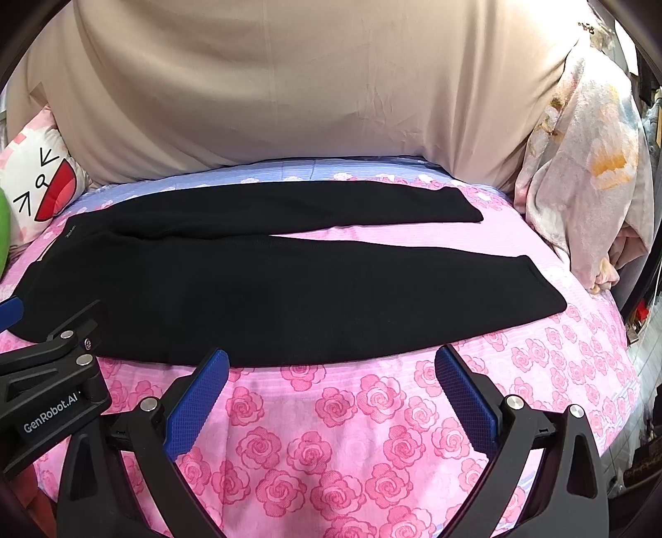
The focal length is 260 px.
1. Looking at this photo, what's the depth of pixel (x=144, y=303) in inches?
Pixel (x=144, y=303) appears at a camera distance of 8.4 in.
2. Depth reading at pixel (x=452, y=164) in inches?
Pixel (x=452, y=164) has a depth from the camera of 20.9 in.
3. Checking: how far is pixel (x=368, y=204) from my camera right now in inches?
The camera depth at pixel (x=368, y=204) is 15.7 in.
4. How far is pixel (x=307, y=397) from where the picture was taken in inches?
The depth of pixel (x=307, y=397) is 6.9 in.
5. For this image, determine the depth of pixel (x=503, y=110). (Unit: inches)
By my estimate, pixel (x=503, y=110) is 15.6 in from the camera.
